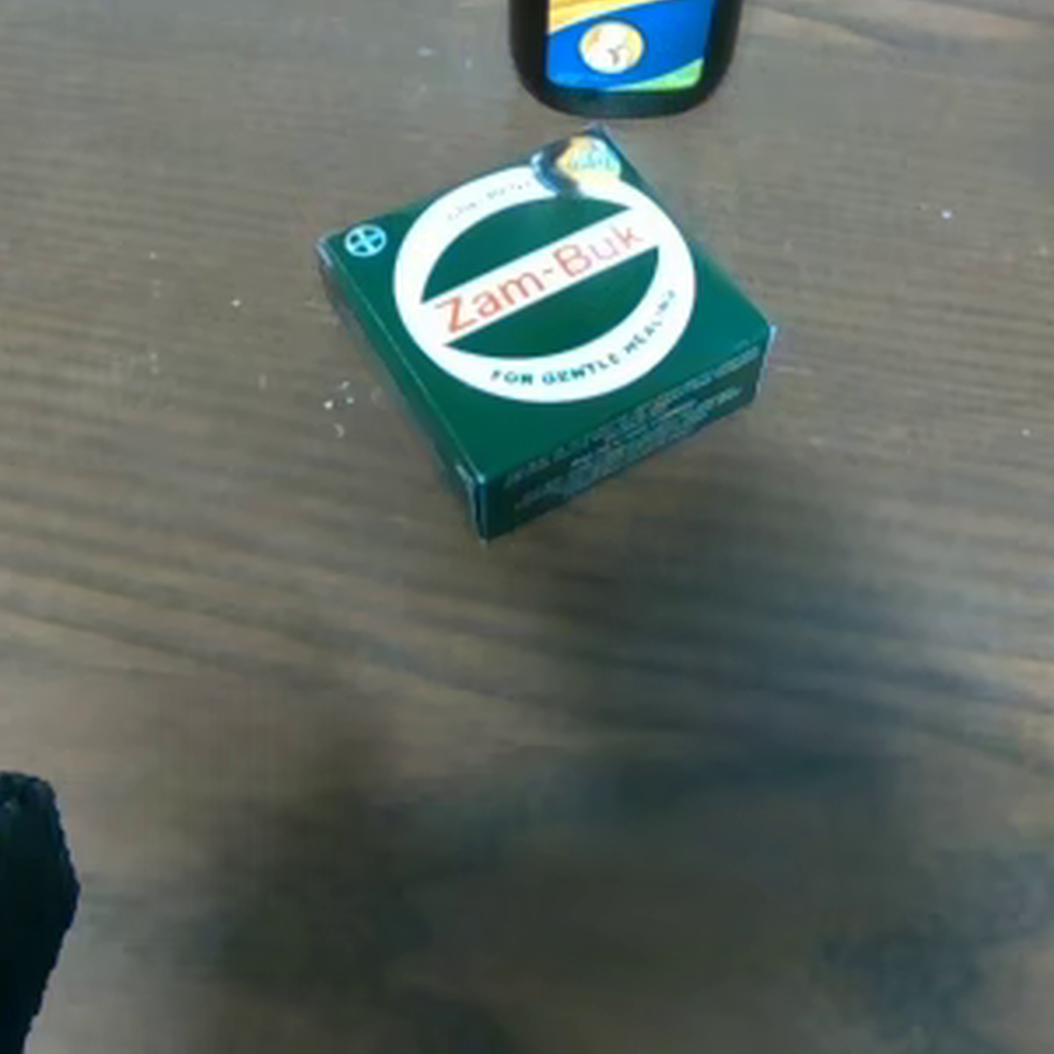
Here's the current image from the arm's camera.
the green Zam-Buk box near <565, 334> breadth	0.06 m.
